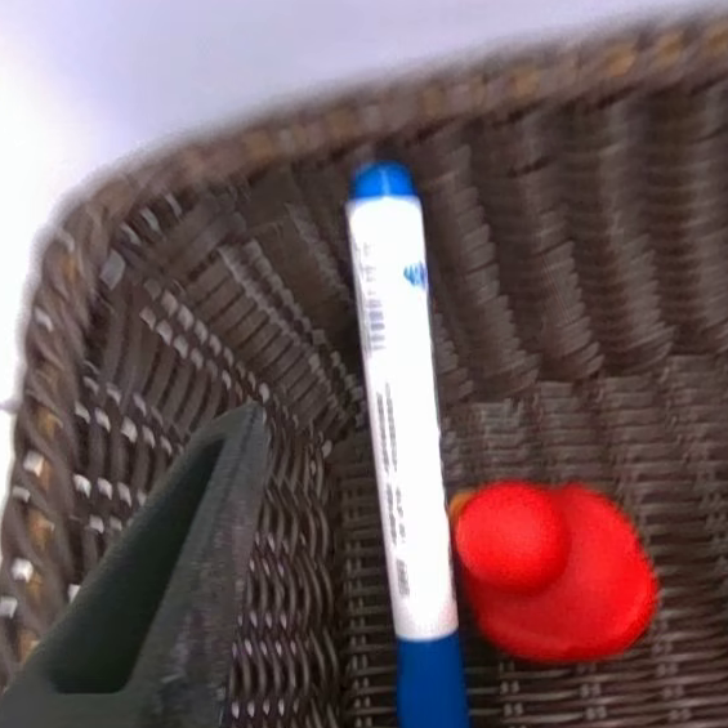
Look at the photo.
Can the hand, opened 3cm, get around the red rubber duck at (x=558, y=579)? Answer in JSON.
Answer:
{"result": false}
